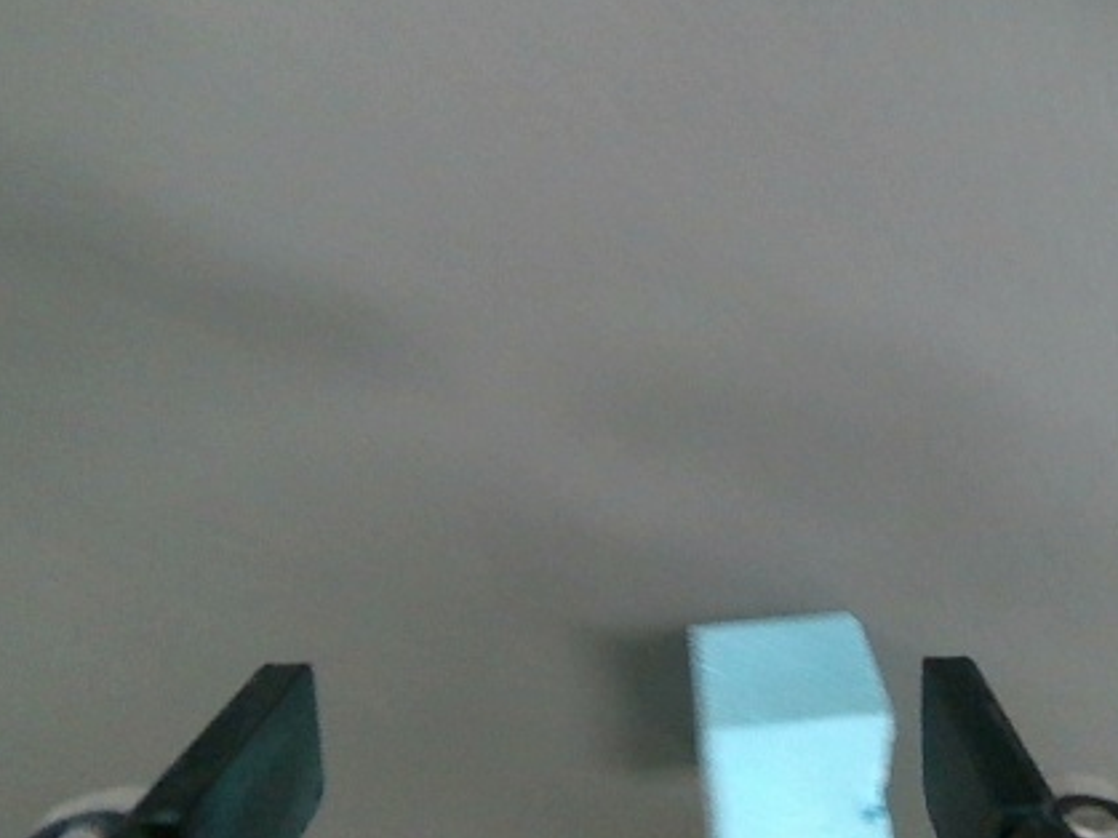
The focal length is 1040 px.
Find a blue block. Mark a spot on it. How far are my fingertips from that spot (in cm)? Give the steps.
Where the fingertips would meet: pixel (623, 728), depth ≈ 16.4 cm
Blue block: pixel (791, 697), depth ≈ 32.5 cm
Forward = object depth - fingertip depth = 32.5 - 16.4 = 16.1 cm
Right of the fingertips ≈ 4.3 cm
Down from the fingertips ≈ 5.1 cm
Total distance = √(forward² + right² + down²) = √(16.1² + 4.3² + 5.1²) = 17.4 cm
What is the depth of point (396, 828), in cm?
38.7
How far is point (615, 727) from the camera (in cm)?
37.8
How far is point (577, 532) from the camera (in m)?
0.36
